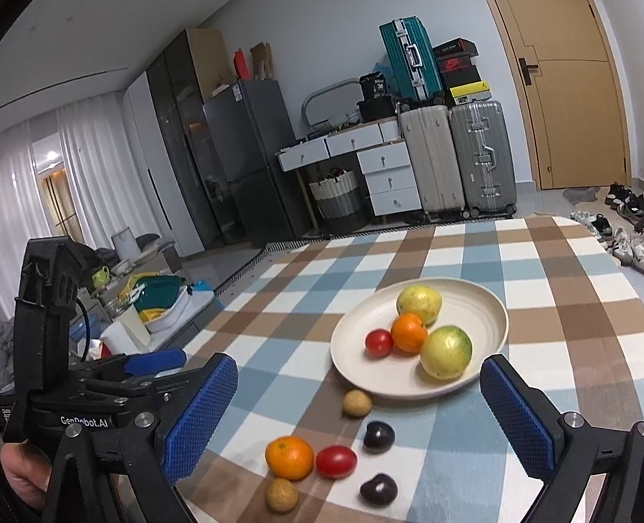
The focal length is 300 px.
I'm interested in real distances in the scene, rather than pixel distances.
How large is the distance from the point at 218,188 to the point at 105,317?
2.276m

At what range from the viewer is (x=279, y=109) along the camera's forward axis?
8.148ft

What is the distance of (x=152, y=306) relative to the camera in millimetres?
875

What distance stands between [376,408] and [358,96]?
2544 mm

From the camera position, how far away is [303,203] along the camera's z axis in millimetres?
2640

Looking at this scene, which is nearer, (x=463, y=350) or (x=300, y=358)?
(x=463, y=350)

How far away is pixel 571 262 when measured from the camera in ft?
1.120

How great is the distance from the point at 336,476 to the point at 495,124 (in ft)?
6.727

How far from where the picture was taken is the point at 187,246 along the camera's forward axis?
11.605ft

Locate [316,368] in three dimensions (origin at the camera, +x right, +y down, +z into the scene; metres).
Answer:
(-0.009, 0.130, 0.349)

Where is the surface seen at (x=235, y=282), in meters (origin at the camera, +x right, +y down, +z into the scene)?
(-0.683, 0.161, 2.268)

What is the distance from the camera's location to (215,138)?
8.245 feet

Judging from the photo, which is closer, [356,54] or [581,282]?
[581,282]

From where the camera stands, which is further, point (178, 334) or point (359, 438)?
point (178, 334)

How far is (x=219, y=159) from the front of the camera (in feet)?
9.041

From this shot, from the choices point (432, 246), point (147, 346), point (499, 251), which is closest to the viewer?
point (499, 251)

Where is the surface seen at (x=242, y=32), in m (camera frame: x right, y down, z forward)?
(-0.925, -2.396, 2.353)

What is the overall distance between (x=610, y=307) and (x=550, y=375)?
150 mm

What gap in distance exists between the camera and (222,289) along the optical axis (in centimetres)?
223.6

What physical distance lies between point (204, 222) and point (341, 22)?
2.575 meters

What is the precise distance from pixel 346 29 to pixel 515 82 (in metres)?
1.487

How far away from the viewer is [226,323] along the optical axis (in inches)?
21.23

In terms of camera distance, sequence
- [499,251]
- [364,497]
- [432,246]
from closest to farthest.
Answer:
[364,497] < [499,251] < [432,246]
